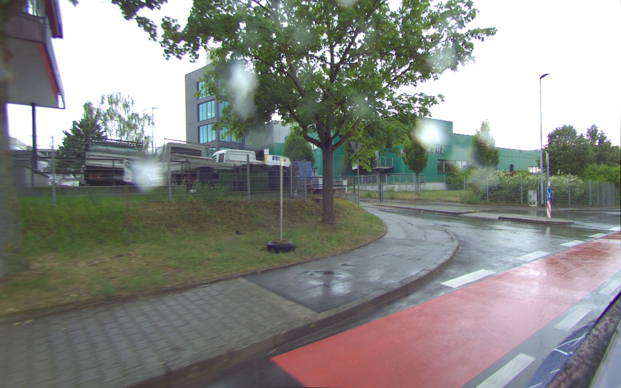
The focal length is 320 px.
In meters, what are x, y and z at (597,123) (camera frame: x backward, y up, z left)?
(-37.08, 7.43, -33.58)

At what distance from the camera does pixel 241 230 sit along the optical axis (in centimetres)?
858

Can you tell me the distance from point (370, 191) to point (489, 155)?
11.1 meters

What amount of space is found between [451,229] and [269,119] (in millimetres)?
6809

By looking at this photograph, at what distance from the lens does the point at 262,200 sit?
1073cm

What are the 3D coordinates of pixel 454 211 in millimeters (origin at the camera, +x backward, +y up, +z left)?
(-17548, -1134, -8124)

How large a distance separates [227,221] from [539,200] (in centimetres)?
2651

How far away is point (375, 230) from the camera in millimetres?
9511

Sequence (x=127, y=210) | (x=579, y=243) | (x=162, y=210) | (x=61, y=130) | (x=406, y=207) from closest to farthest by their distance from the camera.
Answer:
(x=127, y=210) → (x=162, y=210) → (x=579, y=243) → (x=406, y=207) → (x=61, y=130)

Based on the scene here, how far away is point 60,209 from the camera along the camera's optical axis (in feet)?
22.4

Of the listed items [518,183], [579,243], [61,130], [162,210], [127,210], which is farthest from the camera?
[61,130]

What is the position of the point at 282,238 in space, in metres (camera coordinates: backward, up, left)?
(-6.83, -0.99, 0.51)

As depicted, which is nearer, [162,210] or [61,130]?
[162,210]

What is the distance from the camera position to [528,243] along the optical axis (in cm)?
871

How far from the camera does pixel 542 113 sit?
83.5 ft

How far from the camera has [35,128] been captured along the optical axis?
13.4 metres

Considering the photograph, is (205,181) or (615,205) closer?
(205,181)

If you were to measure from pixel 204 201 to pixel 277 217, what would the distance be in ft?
7.39

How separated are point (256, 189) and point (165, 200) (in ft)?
12.9

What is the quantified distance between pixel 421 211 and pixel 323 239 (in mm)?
12530

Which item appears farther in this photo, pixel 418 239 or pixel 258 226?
pixel 258 226

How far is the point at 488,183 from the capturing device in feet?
86.8

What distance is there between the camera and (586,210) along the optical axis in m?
23.1
